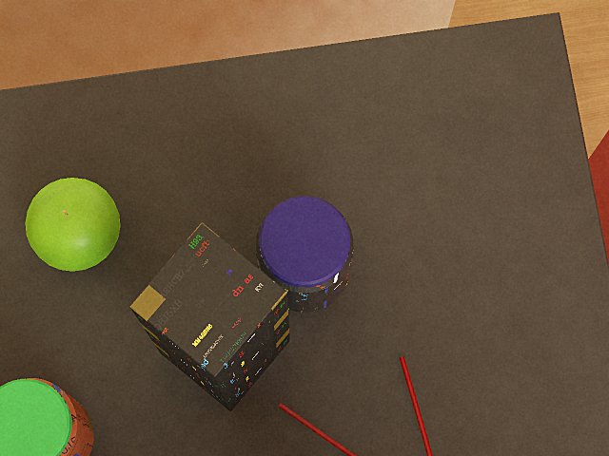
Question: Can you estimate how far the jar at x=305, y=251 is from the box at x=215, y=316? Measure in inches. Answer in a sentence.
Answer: It comes to 5.9 inches.

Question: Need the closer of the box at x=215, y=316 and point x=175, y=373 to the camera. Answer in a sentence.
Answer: That's the box at x=215, y=316.

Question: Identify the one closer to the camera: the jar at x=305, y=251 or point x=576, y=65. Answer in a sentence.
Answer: The jar at x=305, y=251 sits closer.

